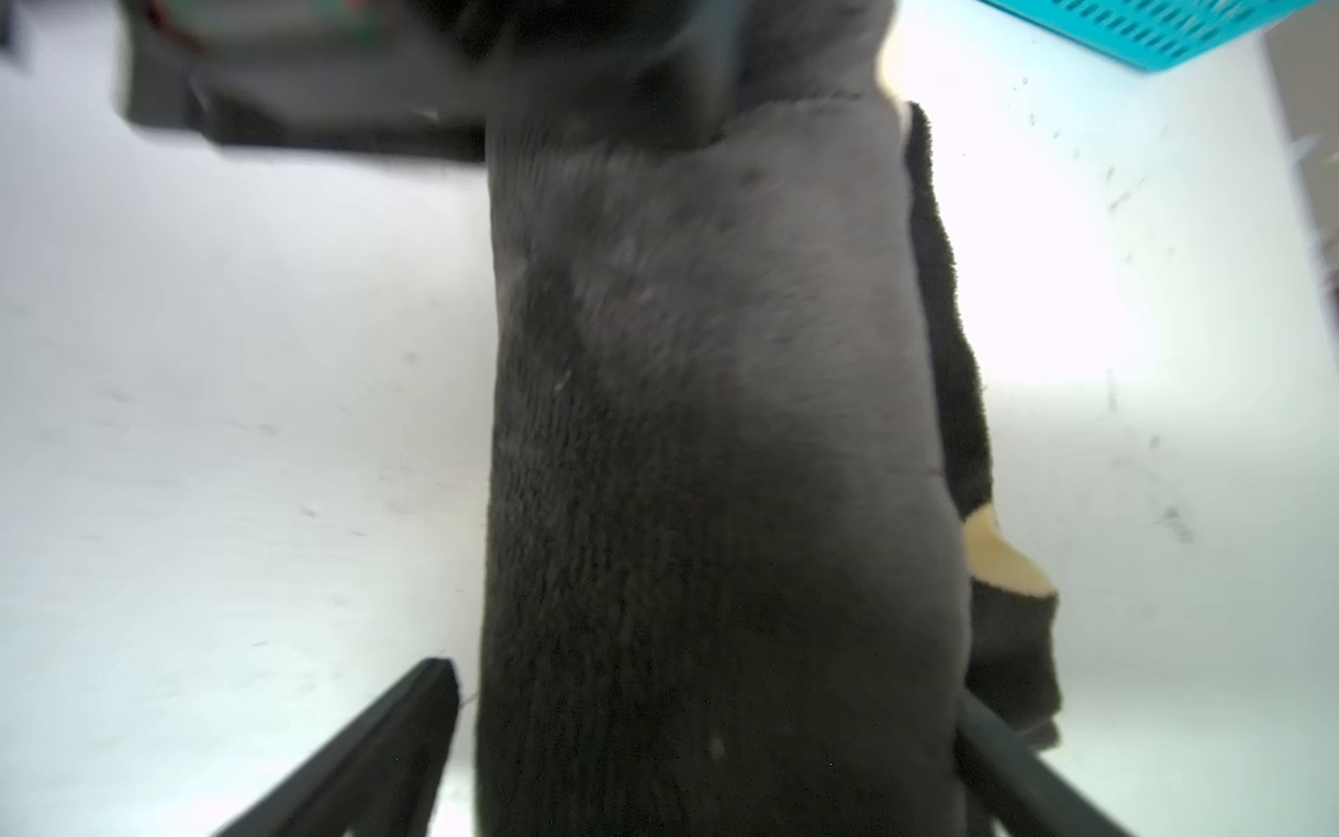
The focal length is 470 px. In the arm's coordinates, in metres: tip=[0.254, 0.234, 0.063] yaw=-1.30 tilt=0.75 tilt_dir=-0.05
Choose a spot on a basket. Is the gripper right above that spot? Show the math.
Basket: pixel (1151, 33)
Spot straight below the gripper: (620, 631)
Error right in the picture ≈ 0.297 m
Error up in the picture ≈ 0.291 m
Picture right, in the arm's axes = (cos(yaw), sin(yaw)) = (cos(-1.30), sin(-1.30)) = (0.267, -0.964)
Picture up, in the arm's axes = (-sin(yaw), cos(yaw)) = (0.964, 0.267)
Move = error right × picture right + error up × picture up = 0.297 × (0.267, -0.964) + 0.291 × (0.964, 0.267) = (0.360, -0.209) m
Goal = tip + move = (0.254, 0.234) + (0.360, -0.209) = (0.614, 0.025) m
Length of the move = √(0.360² + (-0.209)²) = 0.416 m
Lined up (within 0.02 m)? 0.416 ≥ 0.02, so no
